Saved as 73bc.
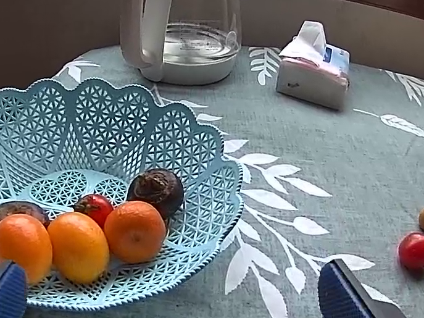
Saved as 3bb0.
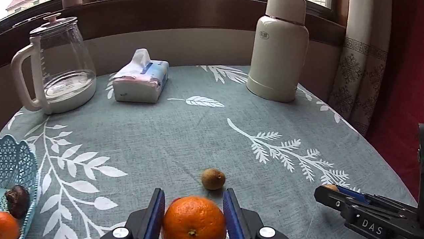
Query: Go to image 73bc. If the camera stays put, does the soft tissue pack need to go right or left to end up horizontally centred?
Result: Left.
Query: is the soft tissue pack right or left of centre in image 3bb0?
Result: Left.
